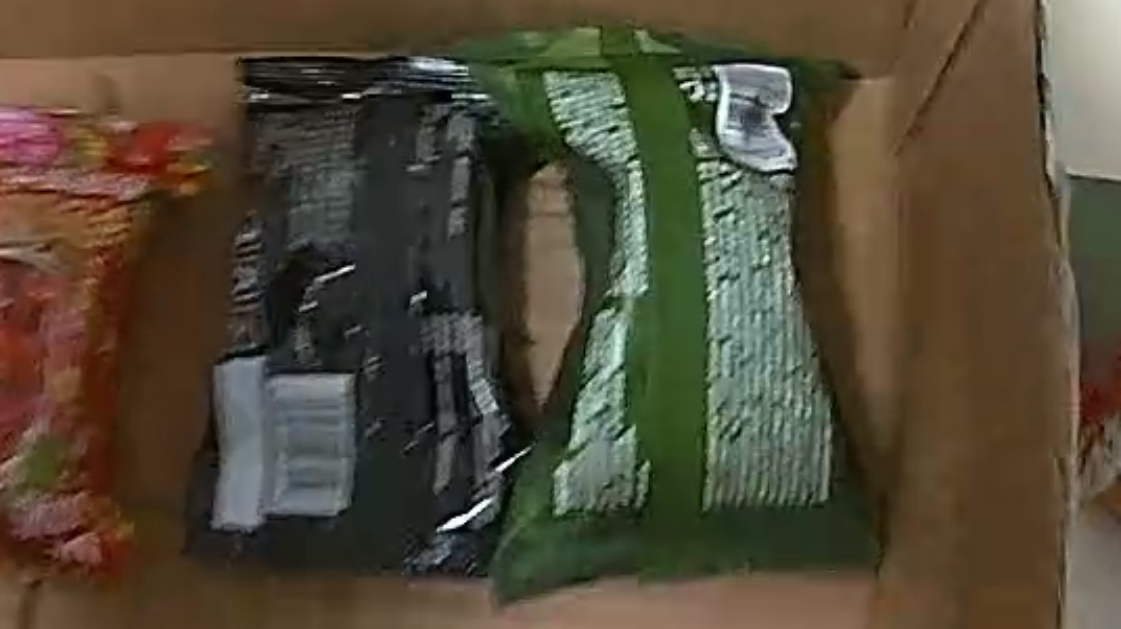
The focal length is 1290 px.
<question>If the green packet near <693, 448> were picked up and set down at the black packet near <369, 439>, which way would it have moved across the image: left or right?
(A) left (B) right</question>
<answer>(A)</answer>
<question>Is the width of the black packet near <369, 439> greater than 10 centimetres?
(A) Yes (B) No</question>
<answer>(B)</answer>
